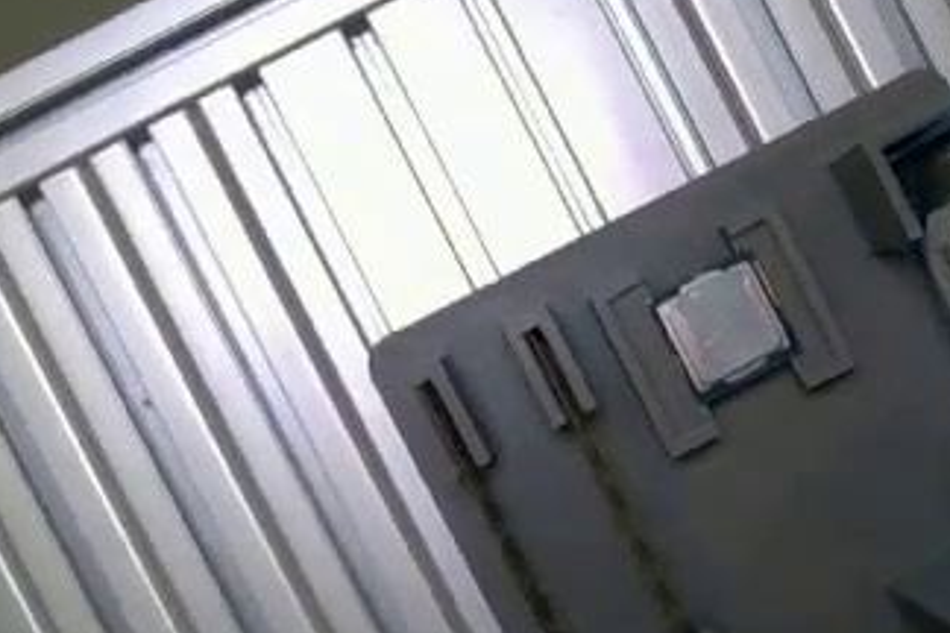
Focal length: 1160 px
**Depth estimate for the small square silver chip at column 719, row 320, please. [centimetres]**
35.6 cm

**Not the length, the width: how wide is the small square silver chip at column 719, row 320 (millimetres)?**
32 mm

